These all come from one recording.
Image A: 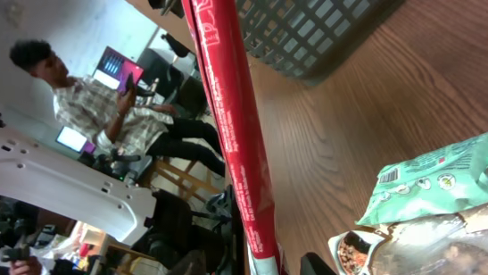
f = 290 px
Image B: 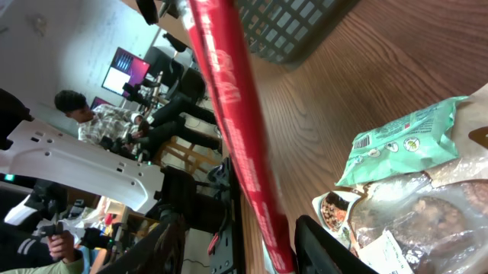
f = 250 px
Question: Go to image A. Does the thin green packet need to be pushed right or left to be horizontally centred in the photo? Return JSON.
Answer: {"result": "left"}

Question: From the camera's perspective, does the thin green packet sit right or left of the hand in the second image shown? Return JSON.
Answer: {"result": "right"}

